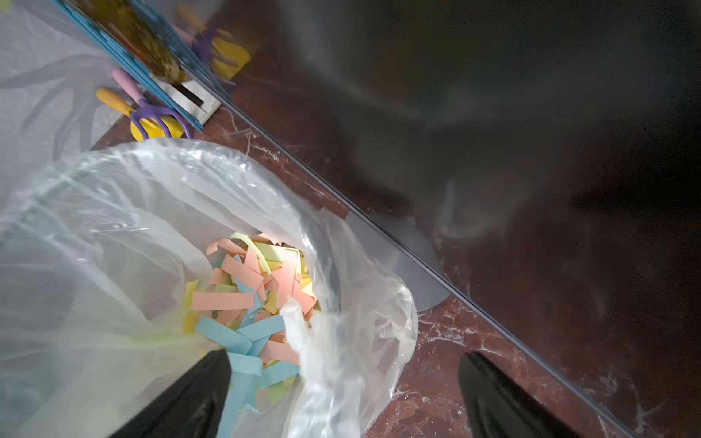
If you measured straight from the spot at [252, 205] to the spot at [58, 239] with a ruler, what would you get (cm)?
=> 12.5
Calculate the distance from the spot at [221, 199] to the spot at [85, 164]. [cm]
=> 7.7
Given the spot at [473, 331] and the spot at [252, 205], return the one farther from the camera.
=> spot at [473, 331]
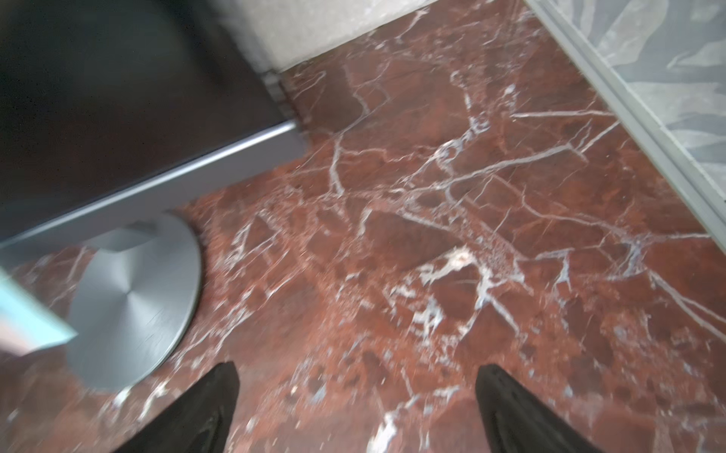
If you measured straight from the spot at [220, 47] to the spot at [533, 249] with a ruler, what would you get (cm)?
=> 25.3
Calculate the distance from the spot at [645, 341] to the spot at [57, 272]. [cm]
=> 68.4
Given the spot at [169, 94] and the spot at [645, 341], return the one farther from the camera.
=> spot at [645, 341]
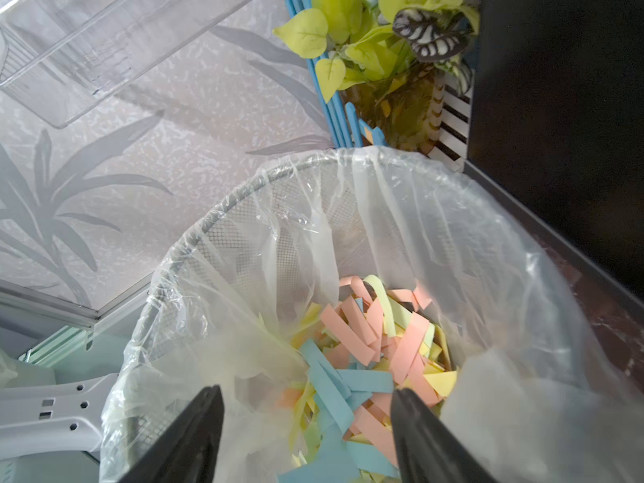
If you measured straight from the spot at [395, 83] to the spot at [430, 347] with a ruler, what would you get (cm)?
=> 30.4
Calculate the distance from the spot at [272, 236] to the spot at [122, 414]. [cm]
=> 14.4
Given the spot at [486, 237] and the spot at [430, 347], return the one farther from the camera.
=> spot at [430, 347]
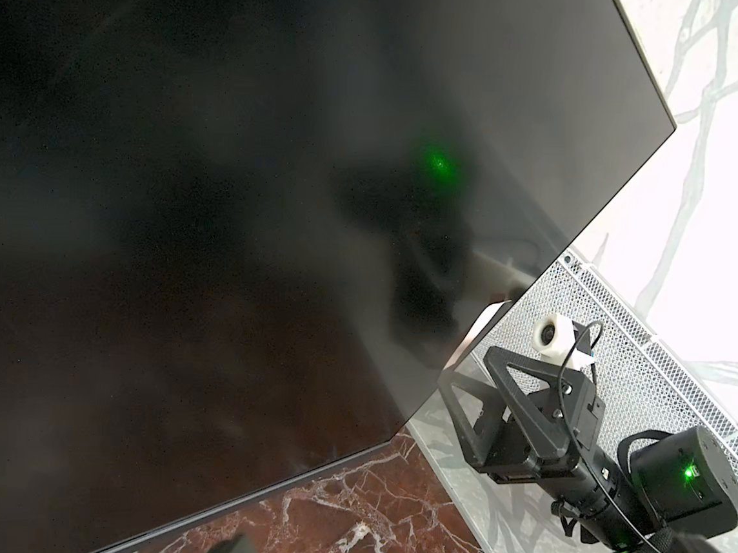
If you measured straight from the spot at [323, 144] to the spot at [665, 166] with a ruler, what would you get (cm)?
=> 56.4
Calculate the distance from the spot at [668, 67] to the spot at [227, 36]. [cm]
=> 62.9
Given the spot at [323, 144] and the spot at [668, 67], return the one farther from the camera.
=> spot at [668, 67]
